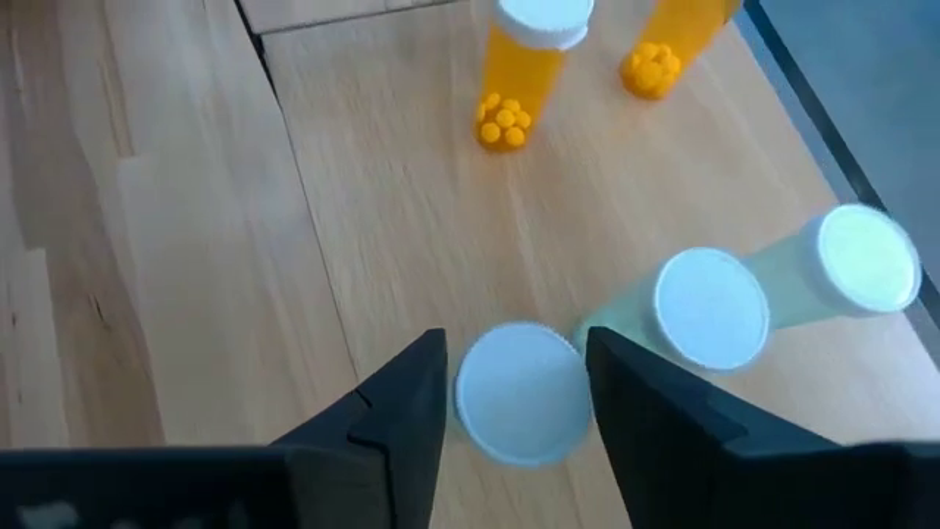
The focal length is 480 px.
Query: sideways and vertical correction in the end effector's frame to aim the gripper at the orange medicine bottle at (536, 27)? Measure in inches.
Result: You'd move 0.1 inches right and 2.7 inches up.
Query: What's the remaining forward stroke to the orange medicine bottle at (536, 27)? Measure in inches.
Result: About 1.4 inches, forward only.
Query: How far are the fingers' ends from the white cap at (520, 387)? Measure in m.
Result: Approximately 0.021 metres.
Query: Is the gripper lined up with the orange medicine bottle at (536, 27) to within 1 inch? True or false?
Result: false
